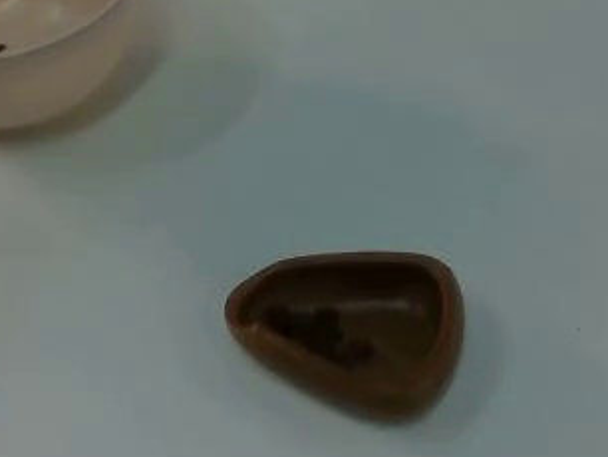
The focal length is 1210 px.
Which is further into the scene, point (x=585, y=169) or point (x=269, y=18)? The more distant is point (x=269, y=18).
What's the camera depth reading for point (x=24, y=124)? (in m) 0.563m.
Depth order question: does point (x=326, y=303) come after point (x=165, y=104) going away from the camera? No.
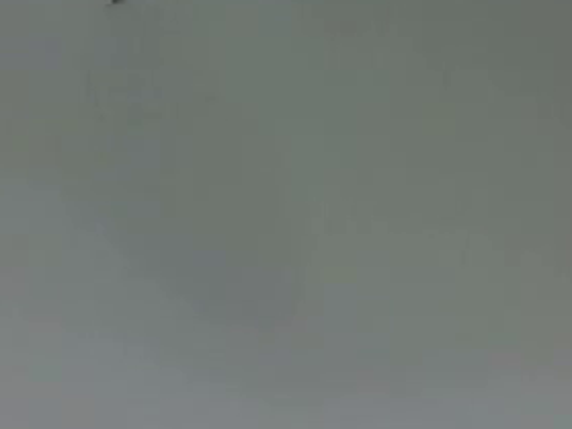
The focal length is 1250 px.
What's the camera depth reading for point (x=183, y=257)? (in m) 0.249m.
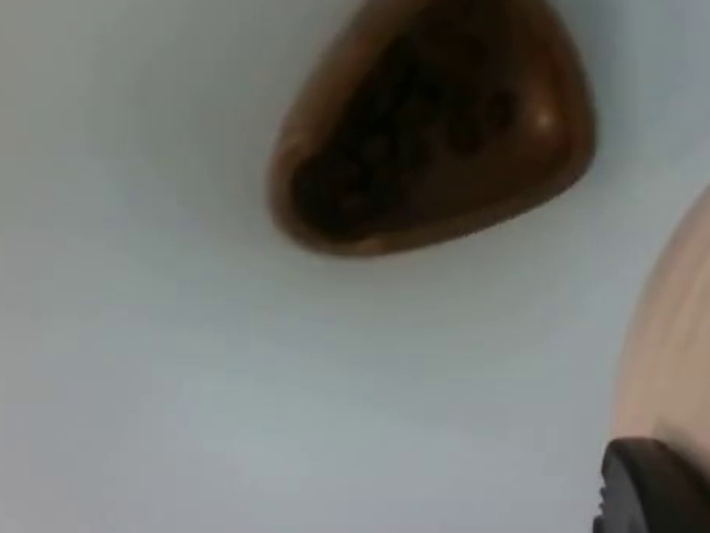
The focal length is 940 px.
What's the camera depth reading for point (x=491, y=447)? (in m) 0.297m.
